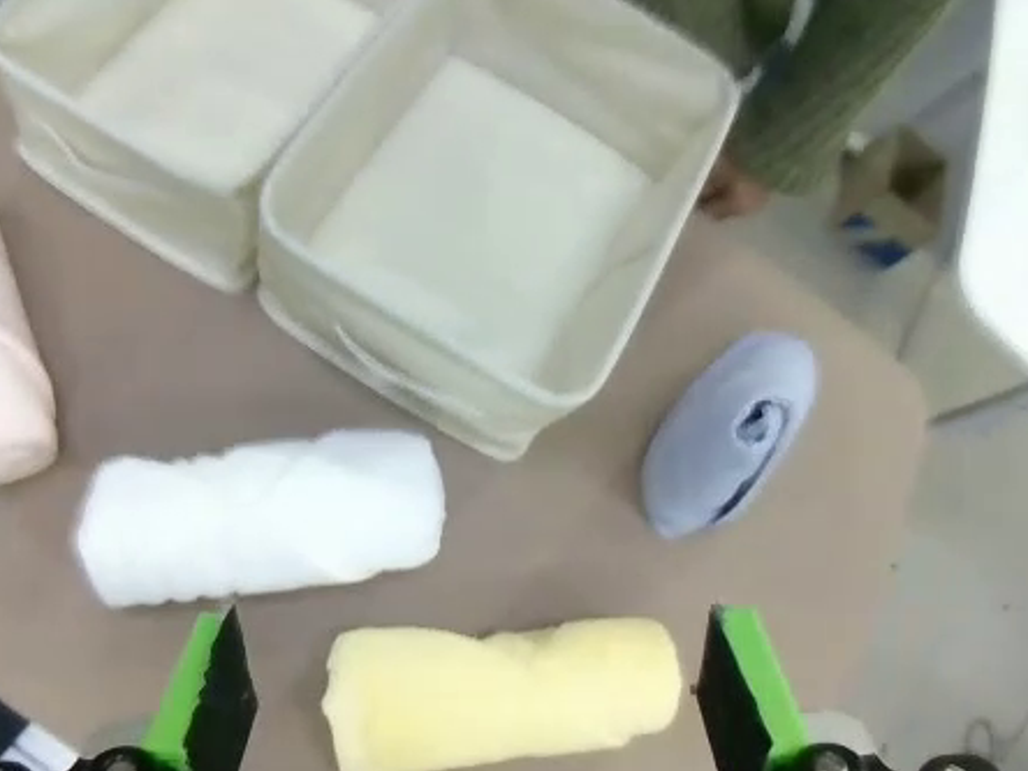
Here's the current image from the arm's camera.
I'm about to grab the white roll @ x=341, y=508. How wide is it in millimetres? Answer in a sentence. From the image, the width of the white roll @ x=341, y=508 is estimated at 86mm.
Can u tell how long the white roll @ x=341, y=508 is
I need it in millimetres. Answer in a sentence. End to end, the white roll @ x=341, y=508 spans about 214mm.
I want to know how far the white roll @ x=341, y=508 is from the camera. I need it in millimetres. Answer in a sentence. Looking through the camera, the white roll @ x=341, y=508 is about 477mm away.
